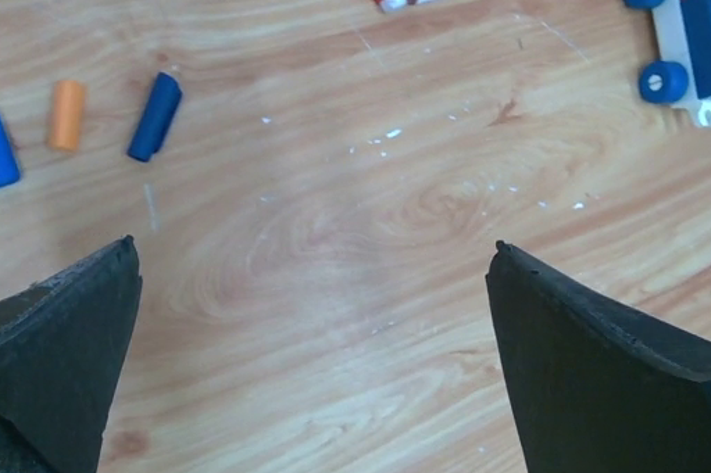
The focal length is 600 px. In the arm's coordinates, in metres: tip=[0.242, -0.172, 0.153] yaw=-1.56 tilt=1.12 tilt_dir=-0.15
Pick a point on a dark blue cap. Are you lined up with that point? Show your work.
Dark blue cap: pixel (160, 110)
Spot straight below the gripper: (220, 282)
Offset right in the image ≈ -0.034 m
Offset up in the image ≈ 0.077 m
Image right, in the arm's axes = (cos(yaw), sin(yaw)) = (cos(-1.56), sin(-1.56)) = (0.011, -1.000)
Image up, in the arm's axes = (-sin(yaw), cos(yaw)) = (1.000, 0.011)
Move = offset right · image right + offset up · image up = -0.034 · (0.011, -1.000) + 0.077 · (1.000, 0.011) = (0.077, 0.035) m
Target = tip + move = (0.242, -0.172) + (0.077, 0.035) = (0.319, -0.137) m
Length of the move = √(0.077² + 0.035²) = 0.085 m
Lined up (within 0.02 m)? 0.085 ≥ 0.02, so no
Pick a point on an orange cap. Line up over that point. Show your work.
Orange cap: pixel (70, 89)
Spot straight below the gripper: (220, 282)
Offset right in the image ≈ -0.073 m
Offset up in the image ≈ 0.082 m
Image right, in the arm's axes = (cos(yaw), sin(yaw)) = (cos(-1.56), sin(-1.56)) = (0.011, -1.000)
Image up, in the arm's axes = (-sin(yaw), cos(yaw)) = (1.000, 0.011)
Move = offset right · image right + offset up · image up = -0.073 · (0.011, -1.000) + 0.082 · (1.000, 0.011) = (0.081, 0.074) m
Target = tip + move = (0.242, -0.172) + (0.081, 0.074) = (0.323, -0.098) m
Length of the move = √(0.081² + 0.074²) = 0.110 m
Lined up before the move (within 0.02 m)? 0.110 ≥ 0.02, so no
